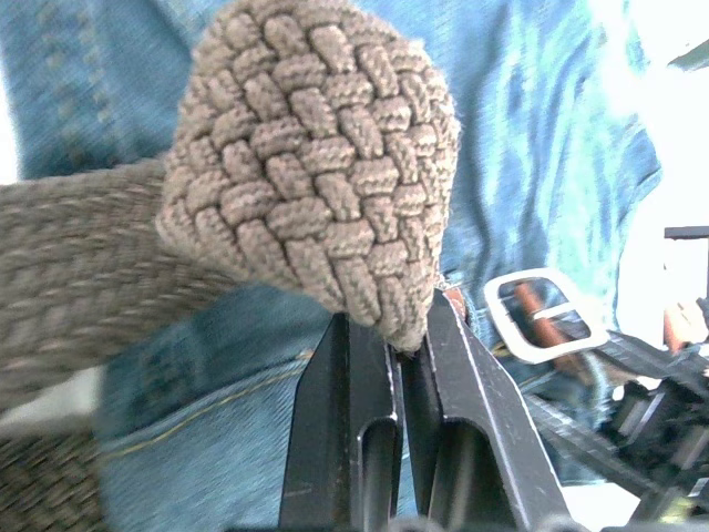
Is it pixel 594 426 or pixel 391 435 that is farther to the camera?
pixel 594 426

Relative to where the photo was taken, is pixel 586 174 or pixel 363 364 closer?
pixel 363 364

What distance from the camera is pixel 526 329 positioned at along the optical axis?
7.36 inches

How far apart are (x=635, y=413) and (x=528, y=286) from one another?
0.231ft

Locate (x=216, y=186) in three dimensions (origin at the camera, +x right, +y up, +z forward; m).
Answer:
(-0.019, 0.011, 0.060)

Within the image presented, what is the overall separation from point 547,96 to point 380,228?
9.24 inches

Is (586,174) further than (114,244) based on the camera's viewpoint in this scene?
Yes

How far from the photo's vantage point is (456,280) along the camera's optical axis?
187 mm

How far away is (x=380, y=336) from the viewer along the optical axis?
0.233 ft

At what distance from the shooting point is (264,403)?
108 mm

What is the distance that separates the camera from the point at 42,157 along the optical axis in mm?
90

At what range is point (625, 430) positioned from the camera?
0.188m

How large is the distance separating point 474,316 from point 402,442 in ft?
0.438

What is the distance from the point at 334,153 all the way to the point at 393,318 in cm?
2.5

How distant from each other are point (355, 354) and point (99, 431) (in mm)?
62

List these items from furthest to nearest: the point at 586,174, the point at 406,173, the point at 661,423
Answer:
the point at 586,174 > the point at 661,423 > the point at 406,173

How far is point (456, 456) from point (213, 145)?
0.055 m

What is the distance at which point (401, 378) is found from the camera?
0.072 m

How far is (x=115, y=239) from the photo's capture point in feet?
0.281

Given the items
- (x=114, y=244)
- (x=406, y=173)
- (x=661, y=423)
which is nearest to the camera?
(x=406, y=173)

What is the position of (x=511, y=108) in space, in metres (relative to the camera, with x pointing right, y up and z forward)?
(0.078, 0.077, 0.212)

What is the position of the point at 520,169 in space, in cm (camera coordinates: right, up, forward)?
(8.6, 5.0, 22.3)

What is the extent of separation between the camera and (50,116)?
0.301ft
